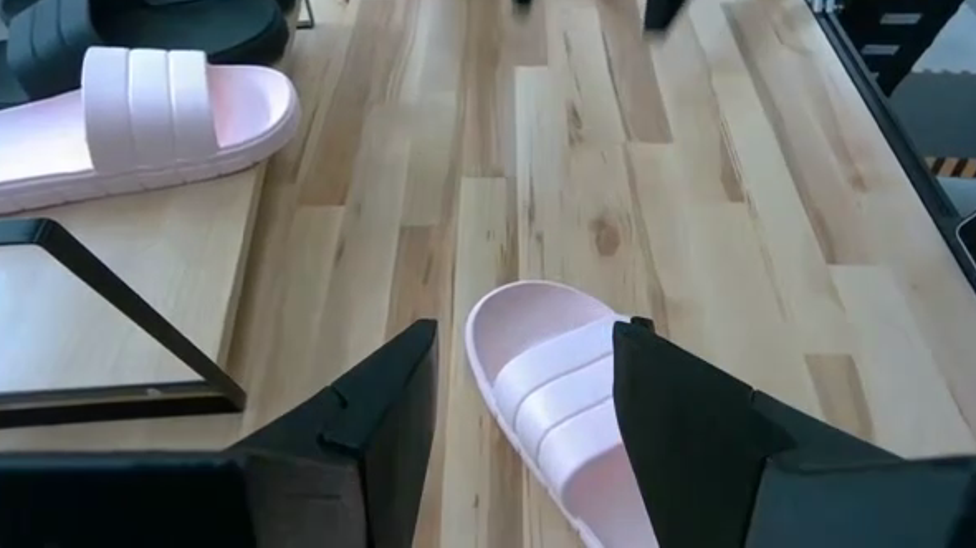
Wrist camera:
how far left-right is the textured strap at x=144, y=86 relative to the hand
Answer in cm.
left by 22.8 centimetres
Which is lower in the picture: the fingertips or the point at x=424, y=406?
the point at x=424, y=406
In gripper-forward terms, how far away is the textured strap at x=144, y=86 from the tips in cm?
~25.7 centimetres
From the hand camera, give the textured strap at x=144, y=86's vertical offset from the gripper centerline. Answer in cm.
up by 4.1 centimetres
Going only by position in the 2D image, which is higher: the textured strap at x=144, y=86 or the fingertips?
the textured strap at x=144, y=86
